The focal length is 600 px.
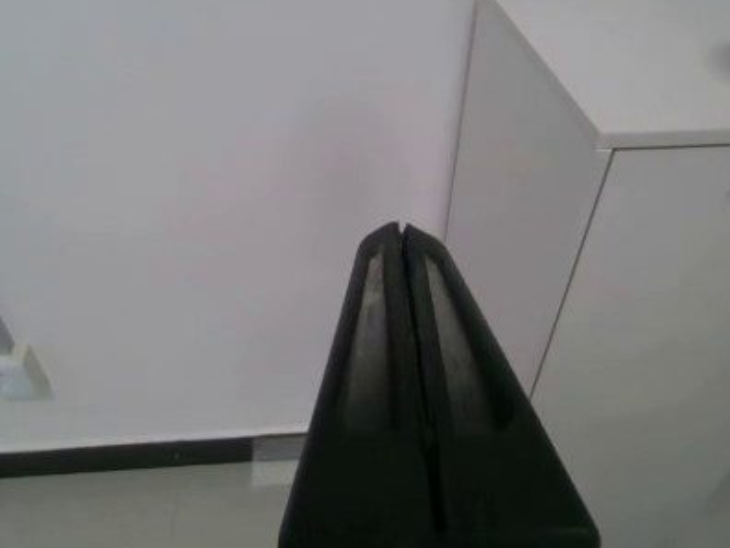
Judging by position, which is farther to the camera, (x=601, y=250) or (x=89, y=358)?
(x=89, y=358)

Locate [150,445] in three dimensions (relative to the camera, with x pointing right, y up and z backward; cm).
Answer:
(-29.8, -23.6, -80.7)

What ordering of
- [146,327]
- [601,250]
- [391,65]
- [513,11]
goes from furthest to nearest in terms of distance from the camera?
[146,327] > [391,65] > [513,11] > [601,250]

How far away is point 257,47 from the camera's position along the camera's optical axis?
0.49 metres

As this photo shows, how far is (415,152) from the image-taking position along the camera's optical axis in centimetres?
56.8

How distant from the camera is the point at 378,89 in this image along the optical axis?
526mm

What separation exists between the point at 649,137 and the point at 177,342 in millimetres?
562

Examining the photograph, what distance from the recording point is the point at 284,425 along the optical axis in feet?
2.71

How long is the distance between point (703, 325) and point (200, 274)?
1.534 ft

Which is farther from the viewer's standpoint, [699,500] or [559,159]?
[699,500]

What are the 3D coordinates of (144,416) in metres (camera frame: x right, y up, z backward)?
(-0.294, -0.188, -0.778)

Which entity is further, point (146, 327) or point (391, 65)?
point (146, 327)

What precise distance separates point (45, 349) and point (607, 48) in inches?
25.51

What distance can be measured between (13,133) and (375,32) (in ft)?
1.07

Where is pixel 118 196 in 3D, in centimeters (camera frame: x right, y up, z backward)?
(-23.7, 7.4, -56.0)

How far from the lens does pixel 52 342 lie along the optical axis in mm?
670

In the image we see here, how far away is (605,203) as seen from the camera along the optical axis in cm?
30.9

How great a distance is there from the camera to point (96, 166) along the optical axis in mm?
537

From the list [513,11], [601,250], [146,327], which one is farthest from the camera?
[146,327]

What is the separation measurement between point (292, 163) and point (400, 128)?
0.351 feet

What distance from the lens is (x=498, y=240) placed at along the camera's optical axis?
459mm

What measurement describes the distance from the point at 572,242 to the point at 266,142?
1.029 ft

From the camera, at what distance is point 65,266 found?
1.980 ft
